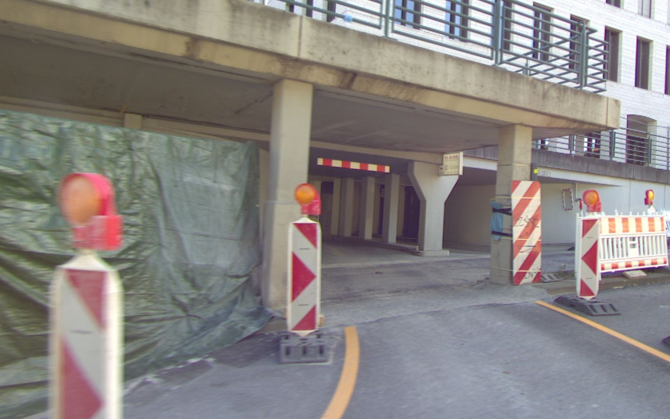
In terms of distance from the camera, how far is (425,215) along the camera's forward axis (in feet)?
42.6

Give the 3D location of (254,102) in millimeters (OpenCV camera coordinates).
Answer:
(-1338, -1723, 8301)

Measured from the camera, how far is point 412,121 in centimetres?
895

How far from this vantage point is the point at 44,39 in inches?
208

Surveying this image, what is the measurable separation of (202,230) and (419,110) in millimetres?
3760

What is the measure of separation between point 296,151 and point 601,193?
44.5 feet

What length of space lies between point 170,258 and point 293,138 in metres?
2.07

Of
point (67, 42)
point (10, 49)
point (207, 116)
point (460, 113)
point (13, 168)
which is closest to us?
point (13, 168)

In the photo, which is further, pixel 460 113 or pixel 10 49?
pixel 460 113

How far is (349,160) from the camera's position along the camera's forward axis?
1191 cm

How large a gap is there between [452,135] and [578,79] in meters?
2.76

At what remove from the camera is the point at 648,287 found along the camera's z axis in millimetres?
7603

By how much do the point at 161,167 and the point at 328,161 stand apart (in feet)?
23.3

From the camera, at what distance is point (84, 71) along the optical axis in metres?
7.06

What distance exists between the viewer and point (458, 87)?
21.8 ft

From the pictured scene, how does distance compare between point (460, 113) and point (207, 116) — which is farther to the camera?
point (207, 116)

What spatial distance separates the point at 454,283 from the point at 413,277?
836 mm

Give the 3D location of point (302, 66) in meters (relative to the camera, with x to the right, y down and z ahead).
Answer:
(-0.35, -1.50, 5.35)

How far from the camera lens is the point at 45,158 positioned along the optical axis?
3729mm

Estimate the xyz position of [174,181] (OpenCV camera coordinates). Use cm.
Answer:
(-157, -27, 494)

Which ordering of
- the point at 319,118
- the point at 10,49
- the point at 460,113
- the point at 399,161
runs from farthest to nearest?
the point at 399,161, the point at 319,118, the point at 460,113, the point at 10,49

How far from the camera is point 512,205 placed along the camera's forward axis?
7.61 meters

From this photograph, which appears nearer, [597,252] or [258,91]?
[597,252]
